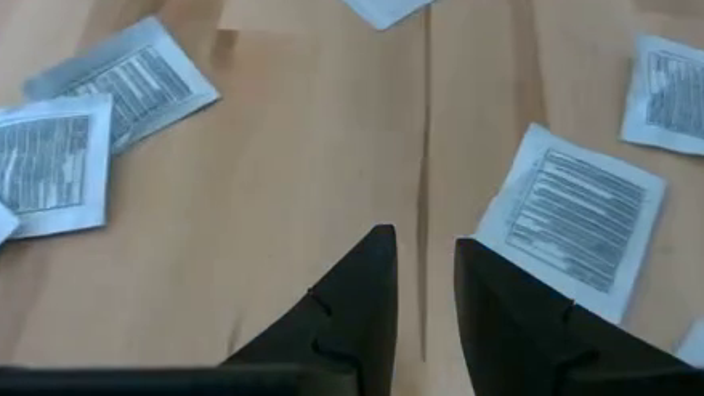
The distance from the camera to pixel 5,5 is 21.8 centimeters.
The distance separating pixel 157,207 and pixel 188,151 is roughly 2.2 centimeters.
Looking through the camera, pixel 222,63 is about 20.1 centimeters away.
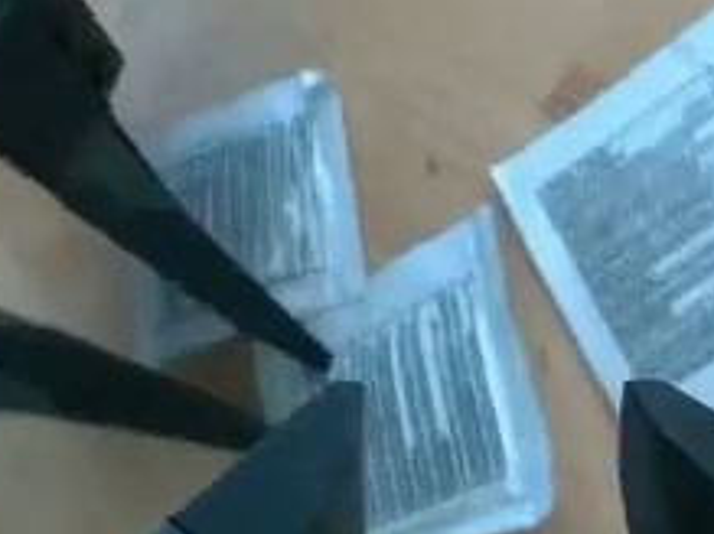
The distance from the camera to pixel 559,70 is 18.1 centimeters.
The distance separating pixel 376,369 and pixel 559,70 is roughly 6.0 centimeters.
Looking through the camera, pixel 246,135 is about 21.8 centimeters away.
